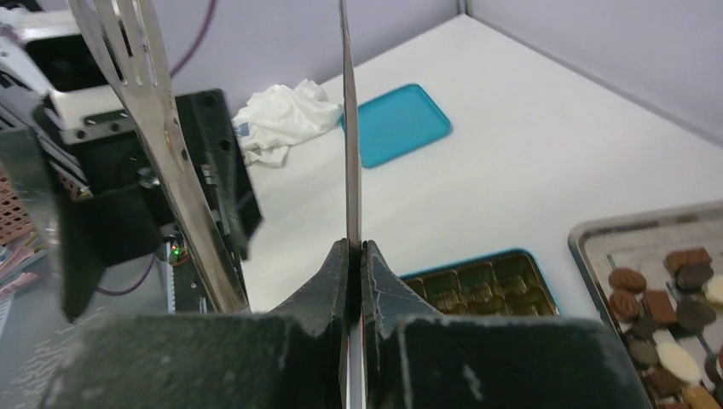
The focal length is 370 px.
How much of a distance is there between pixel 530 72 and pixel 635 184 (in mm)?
319

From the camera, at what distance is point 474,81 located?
74.9 cm

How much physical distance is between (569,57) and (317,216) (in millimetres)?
573

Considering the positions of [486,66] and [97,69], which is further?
[486,66]

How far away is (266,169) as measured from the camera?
2.513ft

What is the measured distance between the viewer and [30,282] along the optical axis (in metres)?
0.749

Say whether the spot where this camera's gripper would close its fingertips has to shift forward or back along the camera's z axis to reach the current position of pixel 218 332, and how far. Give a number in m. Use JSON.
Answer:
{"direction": "back", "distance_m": 0.116}

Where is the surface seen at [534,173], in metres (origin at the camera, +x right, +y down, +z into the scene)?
(0.270, -0.050, 0.567)

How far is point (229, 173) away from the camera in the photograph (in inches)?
9.28

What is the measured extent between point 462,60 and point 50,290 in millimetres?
970

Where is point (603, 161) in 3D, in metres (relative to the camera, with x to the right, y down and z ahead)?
(0.364, -0.066, 0.547)

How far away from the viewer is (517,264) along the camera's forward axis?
0.437m

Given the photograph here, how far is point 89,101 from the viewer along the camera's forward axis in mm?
237

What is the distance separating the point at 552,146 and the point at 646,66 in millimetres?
184

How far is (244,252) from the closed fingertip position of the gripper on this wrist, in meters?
0.088

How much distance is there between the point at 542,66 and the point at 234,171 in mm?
699

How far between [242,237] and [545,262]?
41.0cm

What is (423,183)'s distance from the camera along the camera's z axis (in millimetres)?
618

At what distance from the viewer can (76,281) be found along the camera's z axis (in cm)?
19.2

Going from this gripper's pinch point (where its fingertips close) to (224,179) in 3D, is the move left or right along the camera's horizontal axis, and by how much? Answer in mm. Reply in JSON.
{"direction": "left", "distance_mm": 84}

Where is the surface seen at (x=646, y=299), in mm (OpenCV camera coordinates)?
(315, 103, 400)

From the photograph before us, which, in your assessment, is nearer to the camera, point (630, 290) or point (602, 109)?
point (630, 290)

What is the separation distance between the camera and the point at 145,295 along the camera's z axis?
0.637 meters

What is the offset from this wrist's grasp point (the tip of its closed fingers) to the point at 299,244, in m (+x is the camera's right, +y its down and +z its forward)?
(-0.098, 0.047, 0.465)

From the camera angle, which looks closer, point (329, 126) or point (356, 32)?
point (329, 126)

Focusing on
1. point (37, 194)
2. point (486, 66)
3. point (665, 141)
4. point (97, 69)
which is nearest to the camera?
point (37, 194)

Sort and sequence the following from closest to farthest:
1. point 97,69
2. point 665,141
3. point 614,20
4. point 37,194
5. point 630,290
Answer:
1. point 37,194
2. point 97,69
3. point 630,290
4. point 665,141
5. point 614,20
